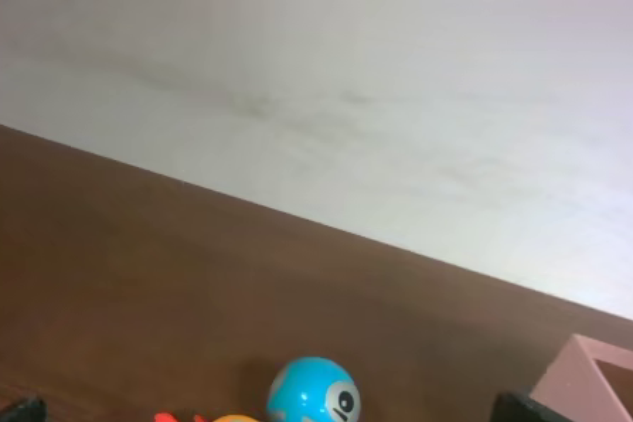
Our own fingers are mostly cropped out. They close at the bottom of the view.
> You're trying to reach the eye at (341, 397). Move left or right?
right
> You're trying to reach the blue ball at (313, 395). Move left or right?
right
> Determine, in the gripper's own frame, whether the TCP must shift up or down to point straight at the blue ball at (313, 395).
down
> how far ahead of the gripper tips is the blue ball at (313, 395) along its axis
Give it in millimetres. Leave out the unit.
141
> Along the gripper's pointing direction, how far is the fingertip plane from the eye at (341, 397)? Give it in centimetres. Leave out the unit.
14.2
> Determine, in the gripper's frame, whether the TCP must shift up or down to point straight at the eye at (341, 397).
down
